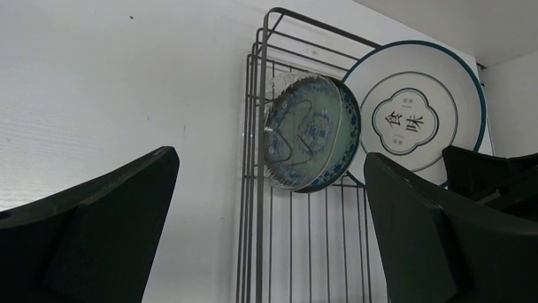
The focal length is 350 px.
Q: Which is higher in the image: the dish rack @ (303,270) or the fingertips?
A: In the image, the fingertips appear higher than the dish rack @ (303,270).
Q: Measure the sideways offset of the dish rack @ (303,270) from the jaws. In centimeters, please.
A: Close to 3.3 centimeters to the right.
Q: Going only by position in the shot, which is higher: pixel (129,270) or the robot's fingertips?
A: In the shot, the robot's fingertips appear higher than pixel (129,270).
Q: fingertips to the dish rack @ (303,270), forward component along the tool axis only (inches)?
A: Close to 2.2 inches.
